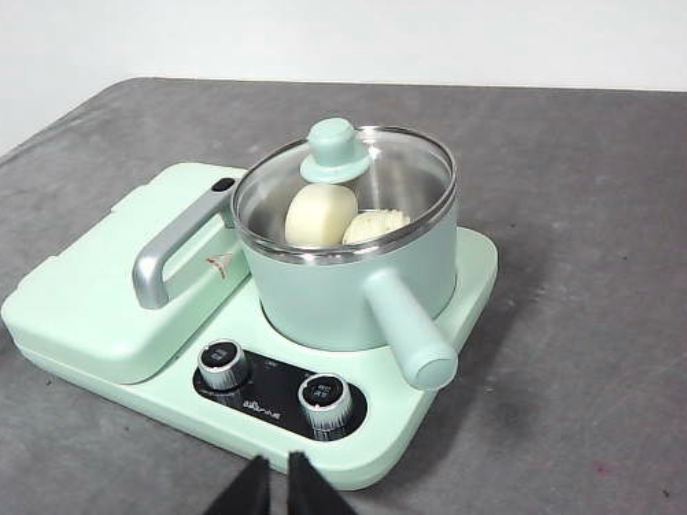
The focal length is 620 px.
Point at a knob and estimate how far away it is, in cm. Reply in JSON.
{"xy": [224, 366], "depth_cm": 42.7}
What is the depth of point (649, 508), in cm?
36.6
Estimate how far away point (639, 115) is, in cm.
67.6
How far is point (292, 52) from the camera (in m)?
0.94
